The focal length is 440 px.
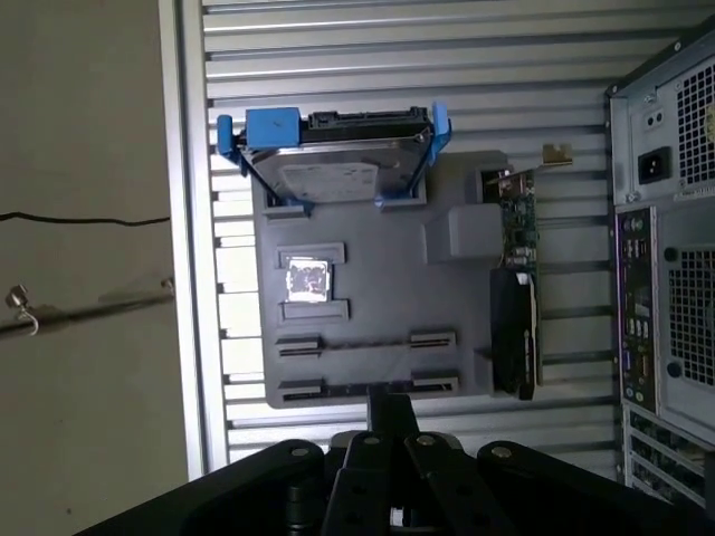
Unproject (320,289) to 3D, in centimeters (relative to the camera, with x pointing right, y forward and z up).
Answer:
(-3.1, 36.0, -1.4)

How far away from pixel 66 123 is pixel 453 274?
1.24 meters

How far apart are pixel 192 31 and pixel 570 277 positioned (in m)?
0.39

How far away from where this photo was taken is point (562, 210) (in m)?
0.38

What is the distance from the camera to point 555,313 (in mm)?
381

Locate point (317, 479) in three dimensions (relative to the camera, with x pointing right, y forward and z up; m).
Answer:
(-0.010, 0.111, -0.052)

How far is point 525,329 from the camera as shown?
0.30 metres

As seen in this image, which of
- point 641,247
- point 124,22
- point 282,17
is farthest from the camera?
point 124,22

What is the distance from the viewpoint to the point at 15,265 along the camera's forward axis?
1.18 metres

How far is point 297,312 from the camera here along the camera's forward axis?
36.4 centimetres

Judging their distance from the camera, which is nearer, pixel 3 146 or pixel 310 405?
pixel 310 405

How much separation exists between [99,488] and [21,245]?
700 mm

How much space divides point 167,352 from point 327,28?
1.04 metres

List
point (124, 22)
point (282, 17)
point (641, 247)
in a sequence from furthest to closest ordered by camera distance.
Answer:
point (124, 22), point (282, 17), point (641, 247)

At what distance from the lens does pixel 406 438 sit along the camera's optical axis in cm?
12.5

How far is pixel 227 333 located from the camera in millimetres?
382

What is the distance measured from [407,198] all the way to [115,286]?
1096 mm

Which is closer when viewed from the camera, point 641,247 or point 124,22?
point 641,247

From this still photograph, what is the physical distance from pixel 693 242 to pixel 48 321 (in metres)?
0.60

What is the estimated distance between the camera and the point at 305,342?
35.5 cm

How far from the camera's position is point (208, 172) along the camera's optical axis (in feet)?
1.24

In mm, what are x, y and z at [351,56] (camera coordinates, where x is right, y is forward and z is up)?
(-6, 376, 185)

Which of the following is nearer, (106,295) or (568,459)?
(568,459)
